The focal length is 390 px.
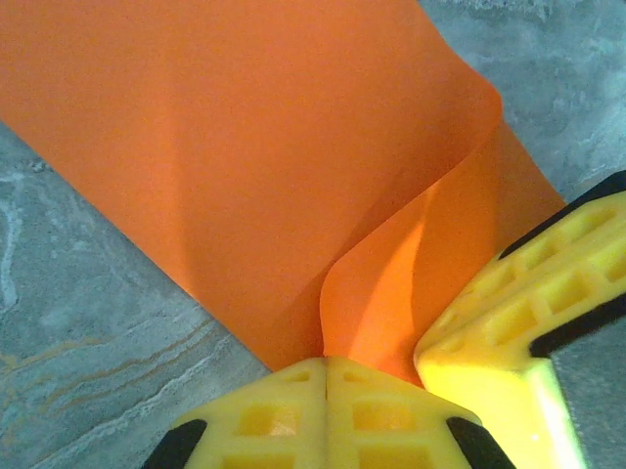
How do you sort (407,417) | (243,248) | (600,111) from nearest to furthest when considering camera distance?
(407,417) < (243,248) < (600,111)

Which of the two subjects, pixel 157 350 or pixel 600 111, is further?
pixel 600 111

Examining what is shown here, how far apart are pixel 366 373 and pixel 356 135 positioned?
0.192 feet

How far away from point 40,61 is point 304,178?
6.0cm

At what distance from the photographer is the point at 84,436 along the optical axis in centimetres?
7.8

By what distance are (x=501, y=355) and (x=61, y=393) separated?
87 mm

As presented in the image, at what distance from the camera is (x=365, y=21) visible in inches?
4.00

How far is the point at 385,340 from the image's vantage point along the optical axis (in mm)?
100

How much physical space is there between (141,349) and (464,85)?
0.110 m

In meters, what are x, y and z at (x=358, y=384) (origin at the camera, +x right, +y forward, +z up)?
(0.008, 0.076, -0.030)

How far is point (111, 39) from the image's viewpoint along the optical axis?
0.267 ft

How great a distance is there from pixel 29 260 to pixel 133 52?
0.049 m

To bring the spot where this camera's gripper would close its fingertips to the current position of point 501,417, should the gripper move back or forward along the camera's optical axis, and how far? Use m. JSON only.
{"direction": "back", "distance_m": 0.018}

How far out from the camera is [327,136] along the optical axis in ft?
0.319

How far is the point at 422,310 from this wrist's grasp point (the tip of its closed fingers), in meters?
0.032

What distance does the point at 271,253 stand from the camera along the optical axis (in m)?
0.092

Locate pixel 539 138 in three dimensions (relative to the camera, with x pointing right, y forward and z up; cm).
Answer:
(7.0, 12.1, 3.1)

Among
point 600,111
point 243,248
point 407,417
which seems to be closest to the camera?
point 407,417

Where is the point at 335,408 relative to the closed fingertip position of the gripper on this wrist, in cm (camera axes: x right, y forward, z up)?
(0.2, -2.7, 0.5)

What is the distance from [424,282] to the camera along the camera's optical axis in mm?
104

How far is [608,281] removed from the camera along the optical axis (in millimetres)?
67

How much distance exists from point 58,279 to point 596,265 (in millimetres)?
106

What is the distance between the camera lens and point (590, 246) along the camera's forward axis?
77 millimetres

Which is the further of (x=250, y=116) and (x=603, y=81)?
(x=603, y=81)

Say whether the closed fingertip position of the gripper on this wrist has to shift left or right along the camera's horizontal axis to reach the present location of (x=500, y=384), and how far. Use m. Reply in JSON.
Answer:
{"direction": "right", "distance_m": 0.033}

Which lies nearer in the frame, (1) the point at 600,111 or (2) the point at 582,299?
(2) the point at 582,299

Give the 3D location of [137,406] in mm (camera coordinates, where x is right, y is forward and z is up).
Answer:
(-39, 81, -37)
